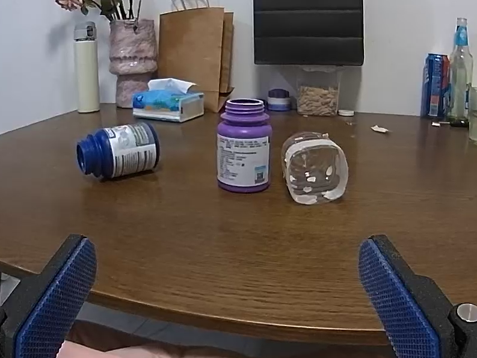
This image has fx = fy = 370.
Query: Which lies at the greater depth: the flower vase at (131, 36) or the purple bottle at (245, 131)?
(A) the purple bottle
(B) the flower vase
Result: B
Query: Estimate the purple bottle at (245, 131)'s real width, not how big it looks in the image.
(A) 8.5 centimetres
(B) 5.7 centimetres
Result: B
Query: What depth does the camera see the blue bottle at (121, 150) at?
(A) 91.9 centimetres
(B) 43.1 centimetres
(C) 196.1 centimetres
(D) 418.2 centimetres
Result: B
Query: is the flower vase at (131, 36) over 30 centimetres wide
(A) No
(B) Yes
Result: A
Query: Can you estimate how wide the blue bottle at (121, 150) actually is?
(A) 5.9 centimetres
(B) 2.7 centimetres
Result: A
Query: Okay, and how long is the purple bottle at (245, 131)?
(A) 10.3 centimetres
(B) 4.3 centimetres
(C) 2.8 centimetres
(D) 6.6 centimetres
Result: A
